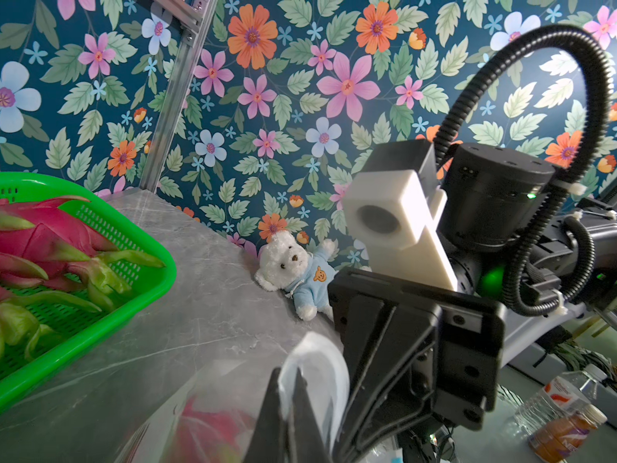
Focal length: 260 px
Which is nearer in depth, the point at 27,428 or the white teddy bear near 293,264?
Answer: The point at 27,428
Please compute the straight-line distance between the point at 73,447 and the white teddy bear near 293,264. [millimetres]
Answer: 432 millimetres
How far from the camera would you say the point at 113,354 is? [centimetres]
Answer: 32.0 centimetres
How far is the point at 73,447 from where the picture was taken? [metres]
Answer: 0.235 metres
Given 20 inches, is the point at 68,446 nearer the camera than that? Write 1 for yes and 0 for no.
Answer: 1
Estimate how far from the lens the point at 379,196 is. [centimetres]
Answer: 11.3 centimetres
